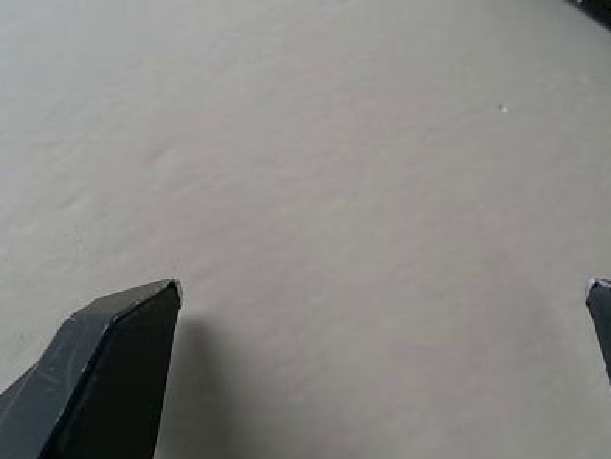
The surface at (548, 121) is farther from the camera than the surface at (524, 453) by 0.050m.
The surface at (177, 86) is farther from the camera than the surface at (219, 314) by 0.029m.
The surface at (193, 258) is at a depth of 0.123m.
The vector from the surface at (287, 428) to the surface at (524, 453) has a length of 0.043m.
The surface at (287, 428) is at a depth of 0.106m.
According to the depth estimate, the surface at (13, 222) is 0.123m from the camera.
